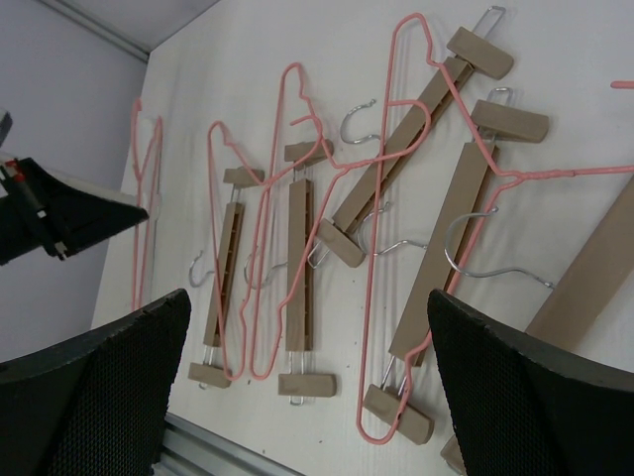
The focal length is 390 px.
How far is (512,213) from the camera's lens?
0.298 m

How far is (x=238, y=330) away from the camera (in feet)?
1.554

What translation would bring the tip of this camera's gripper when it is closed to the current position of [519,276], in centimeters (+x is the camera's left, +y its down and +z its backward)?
(-15.4, 0.6, -13.7)

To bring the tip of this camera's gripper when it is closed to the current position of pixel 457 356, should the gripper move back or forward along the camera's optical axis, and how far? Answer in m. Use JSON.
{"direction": "back", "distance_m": 0.032}

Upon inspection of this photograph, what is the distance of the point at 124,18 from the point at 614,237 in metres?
0.968

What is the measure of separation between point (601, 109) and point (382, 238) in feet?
0.635

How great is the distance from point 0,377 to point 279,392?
1.103ft

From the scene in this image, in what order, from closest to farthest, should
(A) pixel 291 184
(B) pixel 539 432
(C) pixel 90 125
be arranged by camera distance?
(B) pixel 539 432
(A) pixel 291 184
(C) pixel 90 125

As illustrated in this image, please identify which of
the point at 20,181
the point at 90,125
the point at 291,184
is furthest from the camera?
the point at 90,125

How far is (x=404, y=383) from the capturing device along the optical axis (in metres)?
0.313

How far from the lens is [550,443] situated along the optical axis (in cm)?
7.1

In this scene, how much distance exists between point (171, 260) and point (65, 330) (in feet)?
1.307

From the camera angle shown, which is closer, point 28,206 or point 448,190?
point 448,190

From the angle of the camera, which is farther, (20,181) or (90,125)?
(90,125)

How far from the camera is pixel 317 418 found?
1.221 feet

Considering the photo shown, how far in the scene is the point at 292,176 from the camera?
0.473m

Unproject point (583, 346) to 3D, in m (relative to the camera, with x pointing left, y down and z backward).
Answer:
(-0.174, 0.068, -0.250)

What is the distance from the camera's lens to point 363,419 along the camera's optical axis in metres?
0.342

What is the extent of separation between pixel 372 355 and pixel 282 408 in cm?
12.3

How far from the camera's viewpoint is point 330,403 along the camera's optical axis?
0.367 metres

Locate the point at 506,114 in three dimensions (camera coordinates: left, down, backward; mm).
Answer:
(-149, -99, -302)

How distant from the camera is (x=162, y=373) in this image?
0.121 meters

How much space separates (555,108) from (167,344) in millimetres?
318

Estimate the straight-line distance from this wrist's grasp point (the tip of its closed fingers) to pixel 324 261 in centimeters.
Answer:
26.1

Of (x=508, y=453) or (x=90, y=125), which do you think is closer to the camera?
(x=508, y=453)

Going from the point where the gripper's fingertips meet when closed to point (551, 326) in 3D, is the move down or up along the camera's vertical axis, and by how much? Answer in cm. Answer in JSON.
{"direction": "down", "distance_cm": 3.6}

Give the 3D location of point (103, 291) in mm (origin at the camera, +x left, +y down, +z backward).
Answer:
(419, 97, -756)
